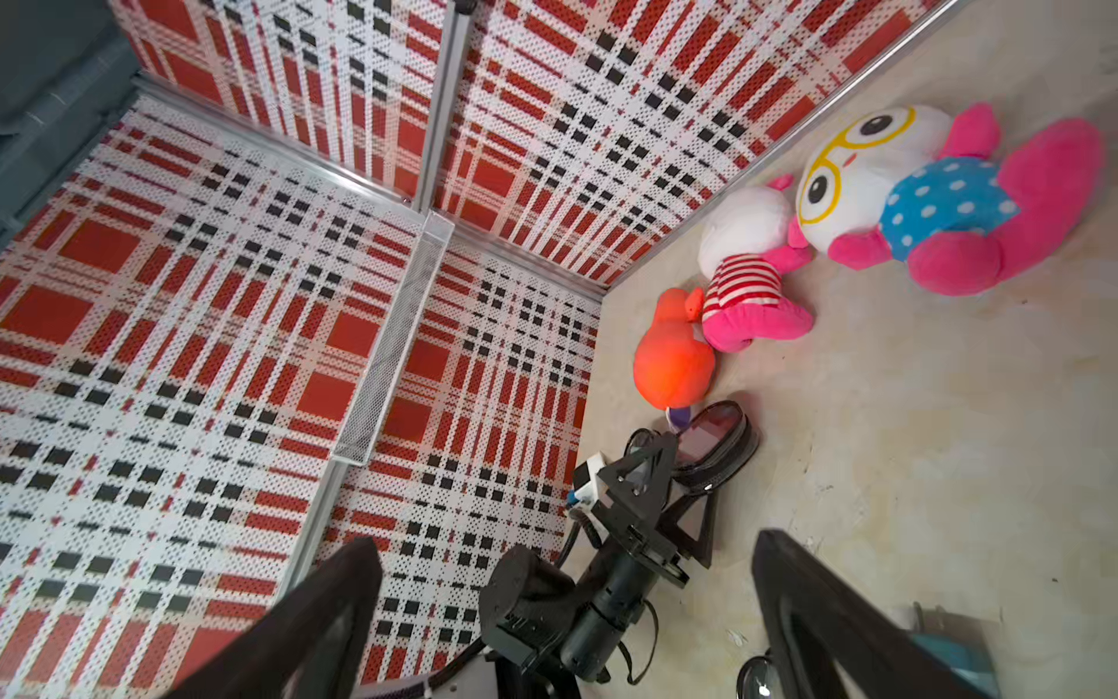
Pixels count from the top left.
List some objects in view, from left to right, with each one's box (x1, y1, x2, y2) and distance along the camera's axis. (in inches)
- orange plush toy: [634, 288, 715, 409], 18.7 in
- pink plush toy: [689, 175, 813, 352], 17.9 in
- pink plush toy: [789, 104, 1104, 296], 11.6 in

